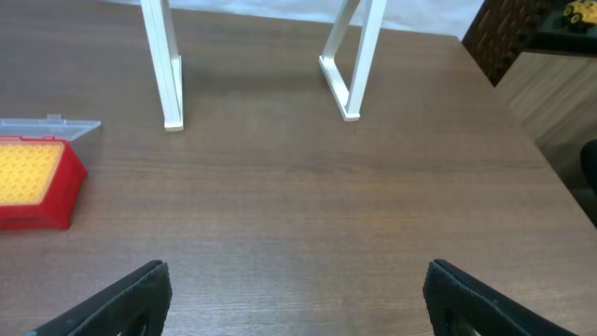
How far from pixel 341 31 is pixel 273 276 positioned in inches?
16.76

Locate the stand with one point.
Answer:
(174,65)

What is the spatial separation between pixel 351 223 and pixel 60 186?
0.34 metres

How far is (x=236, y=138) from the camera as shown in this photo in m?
0.46

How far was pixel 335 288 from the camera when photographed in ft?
1.15

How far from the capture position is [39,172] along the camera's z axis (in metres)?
0.31

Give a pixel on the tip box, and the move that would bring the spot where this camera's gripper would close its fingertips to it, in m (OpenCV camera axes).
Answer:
(33,182), offset (-0.267, -0.018, 0.207)

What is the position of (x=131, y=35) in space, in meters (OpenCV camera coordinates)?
(-0.304, -0.247, 0.557)

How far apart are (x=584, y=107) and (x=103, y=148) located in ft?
4.71

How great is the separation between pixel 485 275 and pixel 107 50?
679 mm

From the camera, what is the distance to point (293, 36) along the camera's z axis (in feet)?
2.10

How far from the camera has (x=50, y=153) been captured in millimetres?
330

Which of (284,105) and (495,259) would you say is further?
(284,105)

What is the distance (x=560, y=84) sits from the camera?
0.97m

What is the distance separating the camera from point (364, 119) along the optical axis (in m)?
0.53

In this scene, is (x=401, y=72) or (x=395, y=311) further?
(x=401, y=72)

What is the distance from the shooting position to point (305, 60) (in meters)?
0.60

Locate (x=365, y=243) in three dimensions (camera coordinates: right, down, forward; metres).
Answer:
(0.087, 0.093, 0.391)

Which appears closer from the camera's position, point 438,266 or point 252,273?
point 438,266
